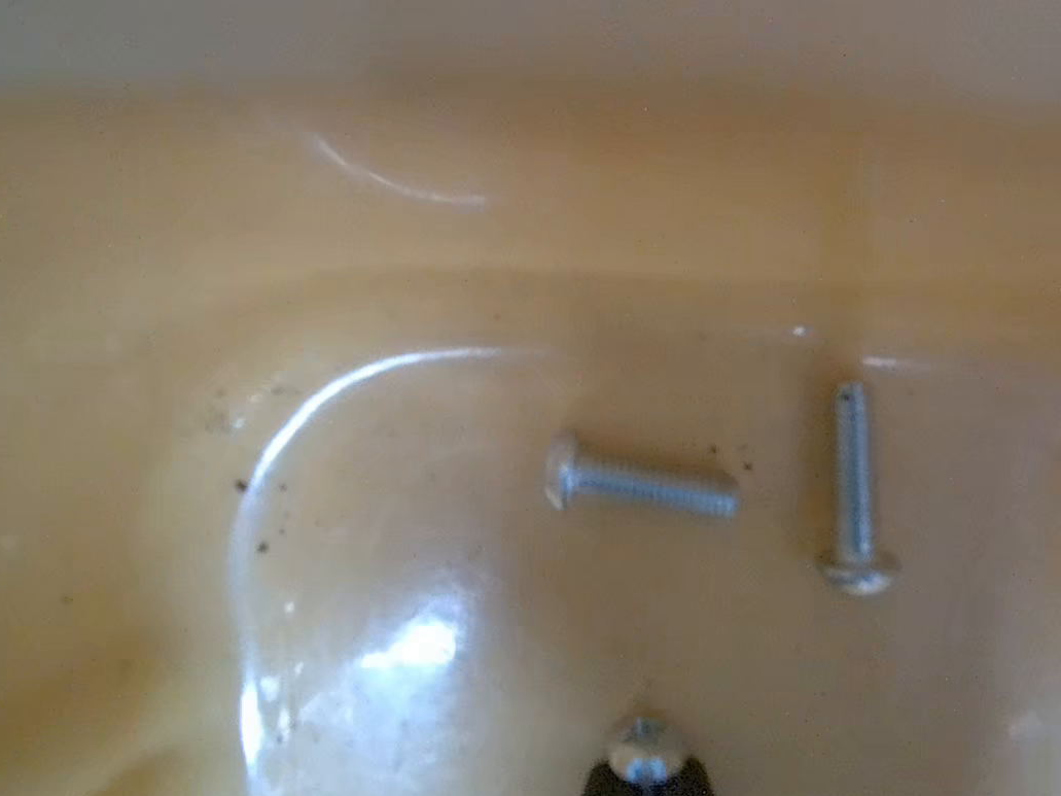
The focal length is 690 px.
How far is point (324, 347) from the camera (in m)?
0.088
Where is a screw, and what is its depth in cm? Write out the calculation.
Pixel: (575, 474)
Opposite edges: (545, 470), (728, 478)
Apparent span = sqrt((728 - 545)^2 + (478 - 470)^2) = 183 px
Real span: about 2.3 cm
Distance = focal length * real span / apparent span = 690 * 2.3 / 183 = 8.7 cm
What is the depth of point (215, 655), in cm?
9.7
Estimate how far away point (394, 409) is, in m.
0.090
